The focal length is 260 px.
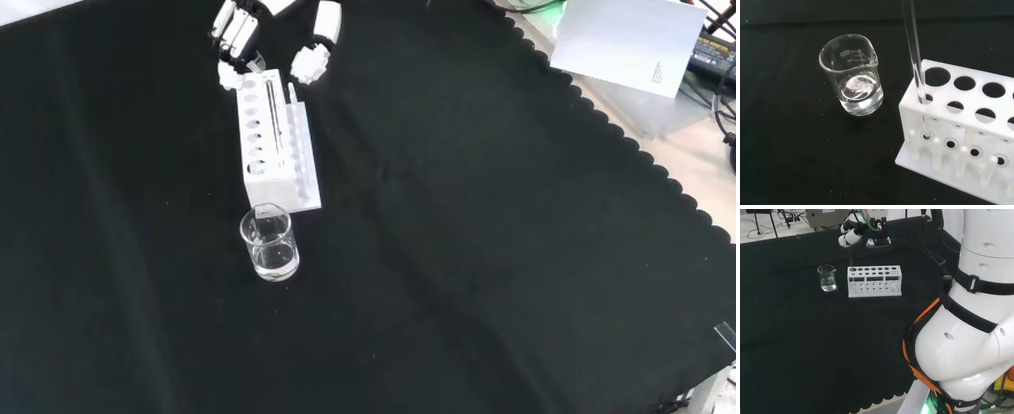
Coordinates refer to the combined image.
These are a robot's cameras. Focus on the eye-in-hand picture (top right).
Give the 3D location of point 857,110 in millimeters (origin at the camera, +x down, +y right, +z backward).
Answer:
(11, -30, -369)

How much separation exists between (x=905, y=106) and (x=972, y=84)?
0.251 feet

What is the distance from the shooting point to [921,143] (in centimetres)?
32.8

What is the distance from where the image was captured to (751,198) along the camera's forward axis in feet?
1.091

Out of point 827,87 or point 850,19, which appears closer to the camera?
point 827,87

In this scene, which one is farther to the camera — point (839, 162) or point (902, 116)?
point (839, 162)

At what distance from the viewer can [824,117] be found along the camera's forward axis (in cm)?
38.9

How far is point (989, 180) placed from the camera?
0.277 metres

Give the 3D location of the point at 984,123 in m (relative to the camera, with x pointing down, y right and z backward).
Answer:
(0.019, 0.098, -0.241)

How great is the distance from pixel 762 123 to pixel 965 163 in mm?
297

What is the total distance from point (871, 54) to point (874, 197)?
0.569ft

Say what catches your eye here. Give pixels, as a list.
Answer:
- beaker (852, 76)
- glass rod (916, 72)

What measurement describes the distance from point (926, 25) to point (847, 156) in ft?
0.905

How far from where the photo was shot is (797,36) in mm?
517

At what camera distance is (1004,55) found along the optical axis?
400 mm

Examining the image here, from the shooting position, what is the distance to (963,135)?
32.5 cm

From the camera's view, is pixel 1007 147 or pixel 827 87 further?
pixel 827 87

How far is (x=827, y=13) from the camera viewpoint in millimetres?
546
